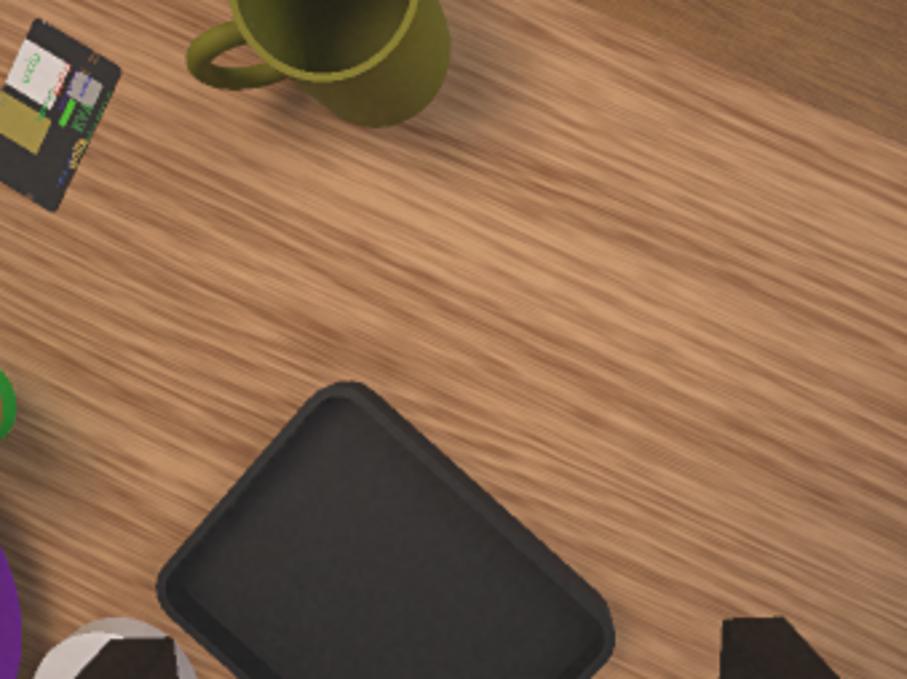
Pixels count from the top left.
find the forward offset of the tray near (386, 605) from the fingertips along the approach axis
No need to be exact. 25 centimetres
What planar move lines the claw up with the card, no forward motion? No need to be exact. Left 22 centimetres, up 12 centimetres
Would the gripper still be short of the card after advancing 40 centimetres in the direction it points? No
